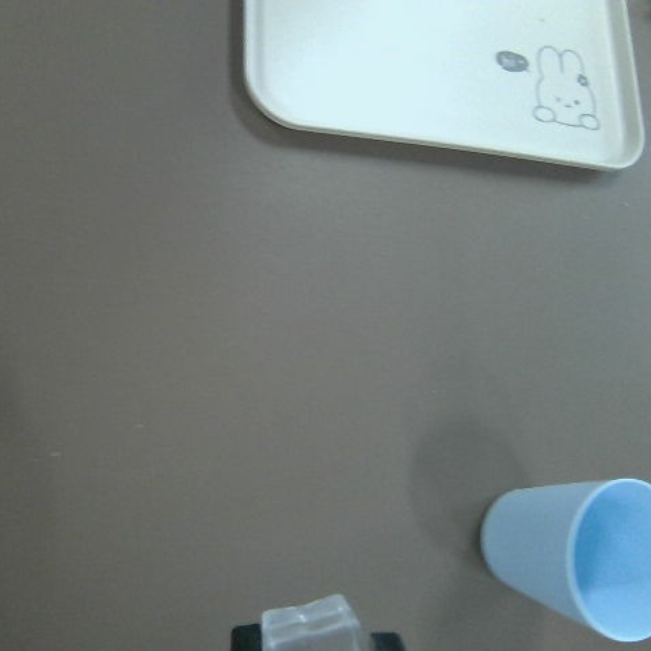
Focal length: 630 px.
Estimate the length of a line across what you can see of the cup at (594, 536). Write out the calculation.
Physical size: about 7.6 cm
Edges: (557, 611), (624, 479)
Size in pixels = sqrt((624 - 557)^2 + (611 - 479)^2) = 148 px
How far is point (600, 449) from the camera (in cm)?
41.7
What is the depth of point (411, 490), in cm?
36.8
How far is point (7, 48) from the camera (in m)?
0.340
